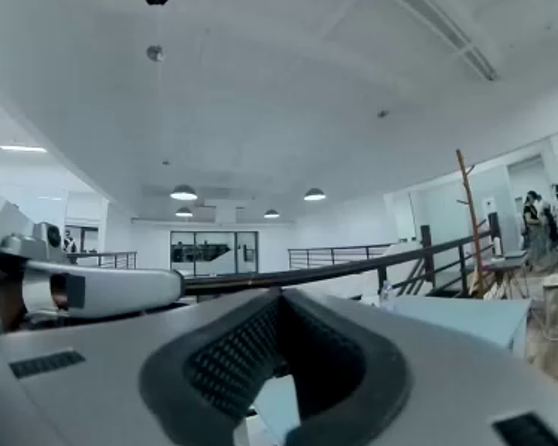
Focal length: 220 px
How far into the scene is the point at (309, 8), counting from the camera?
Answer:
I'd say 174.3 cm.
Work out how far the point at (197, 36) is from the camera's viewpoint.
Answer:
Estimated at 202.6 cm.
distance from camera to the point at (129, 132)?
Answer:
The depth is 349.7 cm.
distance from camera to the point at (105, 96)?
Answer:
It's roughly 247.9 cm from the lens.
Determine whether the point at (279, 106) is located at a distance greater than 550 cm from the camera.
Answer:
no
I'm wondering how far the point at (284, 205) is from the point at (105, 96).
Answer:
Approximately 575.1 cm.
